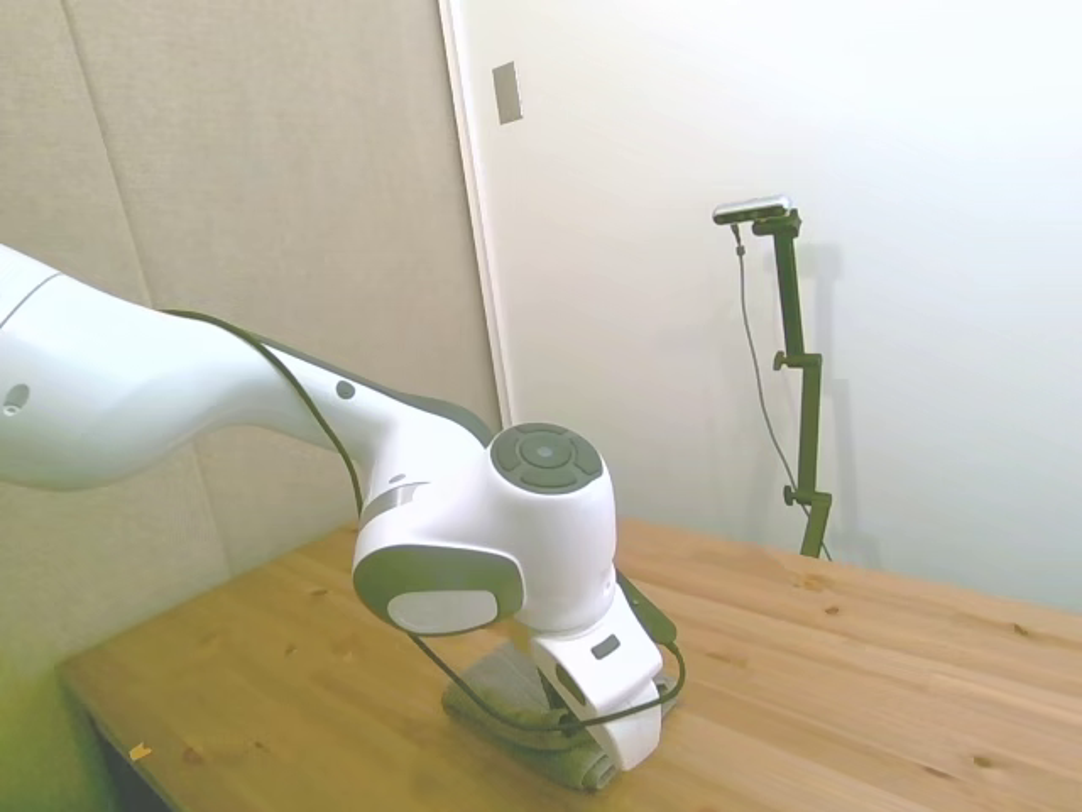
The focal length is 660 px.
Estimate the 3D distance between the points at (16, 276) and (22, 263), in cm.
1.3
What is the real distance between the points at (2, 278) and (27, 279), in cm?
1.0
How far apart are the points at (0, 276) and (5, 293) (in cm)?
1.0
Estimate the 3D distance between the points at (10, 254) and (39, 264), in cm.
1.2
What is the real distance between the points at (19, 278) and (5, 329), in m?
0.027
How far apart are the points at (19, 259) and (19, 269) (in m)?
0.010
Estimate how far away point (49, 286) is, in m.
0.341
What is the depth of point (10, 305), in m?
0.311
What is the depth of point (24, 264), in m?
0.329
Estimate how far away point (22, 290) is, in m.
0.318
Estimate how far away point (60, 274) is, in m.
0.347
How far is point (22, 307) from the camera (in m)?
0.317
